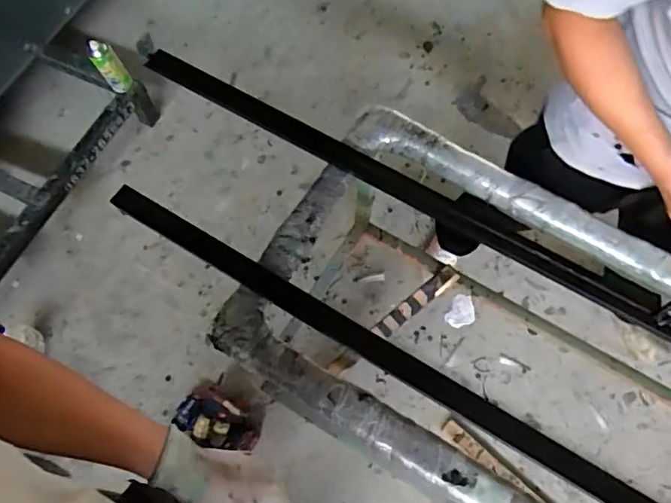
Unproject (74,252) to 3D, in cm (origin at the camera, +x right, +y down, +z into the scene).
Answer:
(-79.6, 0.3, 174.5)

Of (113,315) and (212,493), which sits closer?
(212,493)

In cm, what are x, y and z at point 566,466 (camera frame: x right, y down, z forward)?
(33.2, 30.9, 82.3)

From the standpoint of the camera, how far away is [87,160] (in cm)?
167.2

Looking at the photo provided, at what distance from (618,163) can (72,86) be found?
171.7 cm

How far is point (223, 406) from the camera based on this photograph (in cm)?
151.5

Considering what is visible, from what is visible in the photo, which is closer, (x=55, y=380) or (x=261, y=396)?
(x=55, y=380)

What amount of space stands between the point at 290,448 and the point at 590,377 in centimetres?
90.4

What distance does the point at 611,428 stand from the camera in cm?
167.0

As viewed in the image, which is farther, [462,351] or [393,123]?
[462,351]

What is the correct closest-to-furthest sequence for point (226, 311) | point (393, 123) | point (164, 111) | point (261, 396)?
point (226, 311), point (393, 123), point (261, 396), point (164, 111)

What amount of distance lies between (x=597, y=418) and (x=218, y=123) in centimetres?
149.3

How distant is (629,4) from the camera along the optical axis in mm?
672

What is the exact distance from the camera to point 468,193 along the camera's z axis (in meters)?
1.049

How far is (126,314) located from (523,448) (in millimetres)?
1240

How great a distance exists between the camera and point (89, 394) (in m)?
0.570

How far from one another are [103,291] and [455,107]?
134.4cm

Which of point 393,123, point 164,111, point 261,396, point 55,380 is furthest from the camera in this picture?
point 164,111

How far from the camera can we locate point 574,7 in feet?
2.229

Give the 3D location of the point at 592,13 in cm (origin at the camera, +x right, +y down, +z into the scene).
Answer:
(30.8, -28.6, 68.7)

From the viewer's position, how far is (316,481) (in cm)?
156.2

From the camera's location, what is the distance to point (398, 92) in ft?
7.133

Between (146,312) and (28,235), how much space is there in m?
0.387
